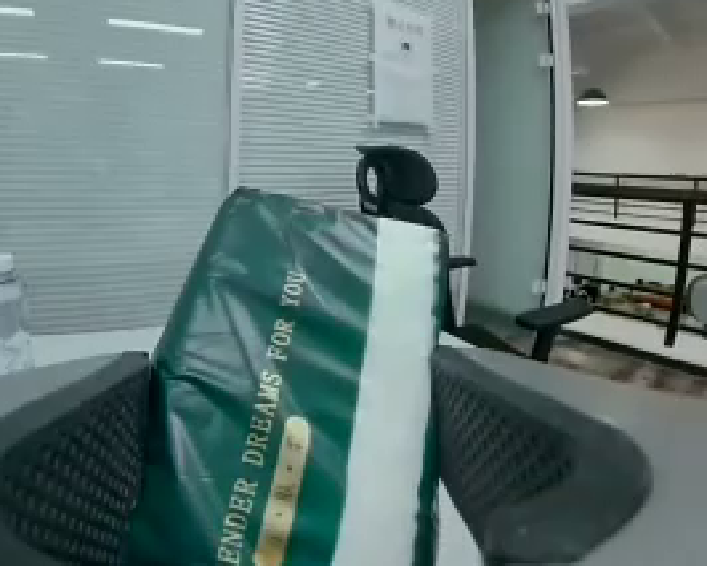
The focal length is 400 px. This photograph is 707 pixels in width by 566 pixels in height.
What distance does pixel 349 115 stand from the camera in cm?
126.5

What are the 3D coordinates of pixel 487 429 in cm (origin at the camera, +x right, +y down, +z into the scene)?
(2.7, 3.0, 8.2)

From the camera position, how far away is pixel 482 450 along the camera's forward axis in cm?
8.4

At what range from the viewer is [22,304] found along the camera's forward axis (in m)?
0.425

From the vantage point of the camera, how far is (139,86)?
84.0 cm

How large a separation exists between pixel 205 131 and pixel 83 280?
0.523 metres

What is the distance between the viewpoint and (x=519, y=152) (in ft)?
7.474

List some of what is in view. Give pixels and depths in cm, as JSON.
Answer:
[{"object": "tissue pack", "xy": [277, 500], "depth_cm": 8.2}]

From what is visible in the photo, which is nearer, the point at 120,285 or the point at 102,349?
the point at 102,349

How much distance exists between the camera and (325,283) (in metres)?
0.099

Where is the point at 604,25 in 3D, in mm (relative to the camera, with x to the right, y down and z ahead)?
(2202, -1962, 2666)

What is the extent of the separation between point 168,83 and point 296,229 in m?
1.039

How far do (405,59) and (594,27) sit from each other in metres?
2.622

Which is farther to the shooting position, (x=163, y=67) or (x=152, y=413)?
(x=163, y=67)

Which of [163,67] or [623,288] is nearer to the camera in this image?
[163,67]

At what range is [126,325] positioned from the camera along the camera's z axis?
1011 millimetres

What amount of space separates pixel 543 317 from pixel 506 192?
4.957 feet

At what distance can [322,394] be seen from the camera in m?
0.089
